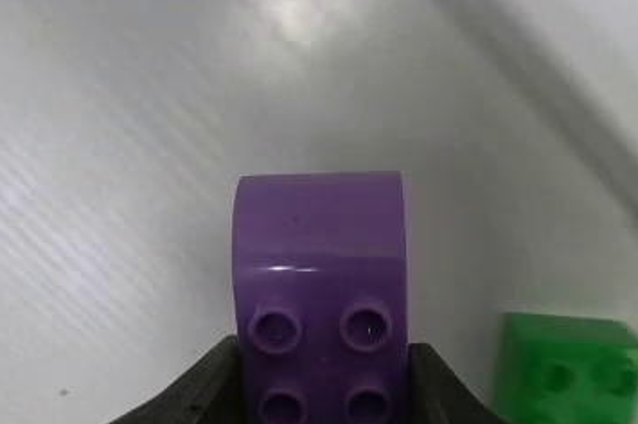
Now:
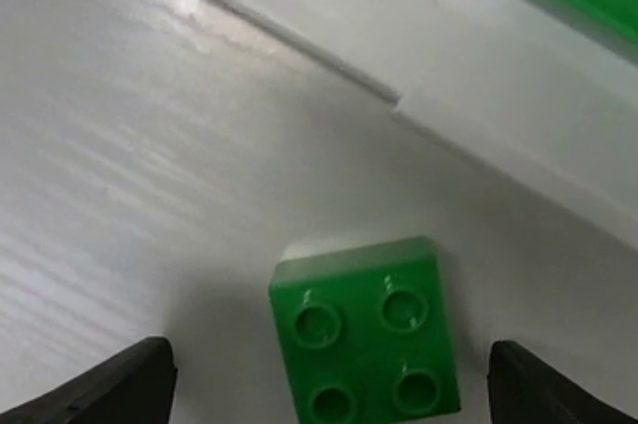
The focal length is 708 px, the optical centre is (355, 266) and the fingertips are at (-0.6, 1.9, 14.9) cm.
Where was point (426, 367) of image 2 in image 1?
out of view
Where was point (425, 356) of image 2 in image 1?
[621, 421]
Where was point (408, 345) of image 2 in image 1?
[616, 411]
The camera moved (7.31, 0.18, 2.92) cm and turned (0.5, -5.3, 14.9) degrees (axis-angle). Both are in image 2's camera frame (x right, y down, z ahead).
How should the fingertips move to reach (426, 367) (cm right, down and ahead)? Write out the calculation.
Same point in image 1: out of view, so can't triangulate
Depth by eye ~ 13.1 cm
Right of the camera = (x - centre x) * depth / focal length = (426 - 355) * 13.1 / 708 = 1.3 cm
Down from the camera = (y - centre y) * depth / focal length = (367 - 266) * 13.1 / 708 = 1.9 cm
From the fingertips = (right, down, depth) - fingertips = (1.3, 1.9, 13.1) - (-0.6, 1.9, 14.9) = (1.9, 0.0, -1.8) cm
Between the fingers? maybe
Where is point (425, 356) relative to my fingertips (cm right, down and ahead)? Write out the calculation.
Same point in image 1: (621, 421)
Lens distortion: small
Corrected for the turn = (621, 421) rotated by (-0.5, 5.3, -14.9) degrees = (732, 349)
Shift in x = 732 - 425 = 307 px
Pixels from centre = 732 - 355 = 377 px
Depth = (focal length * move right - pixels from centre * move ahead) / shift = (708 * 7.31 - 377 * 2.92) / 307 = (5175.48 - 1100.84) / 307 = 4074.64 / 307 = 13.3 cm
Right of the camera = (x - centre x) * depth / focal length = (425 - 355) * 13.3 / 708 = 1.3 cm
Down from the camera = (y - centre y) * depth / focal length = (356 - 266) * 13.3 / 708 = 1.7 cm
From the fingertips = (right, down, depth) - fingertips = (1.3, 1.7, 13.3) - (-0.6, 1.9, 14.9) = (1.9, -0.2, -1.6) cm
Between the fingers? maybe
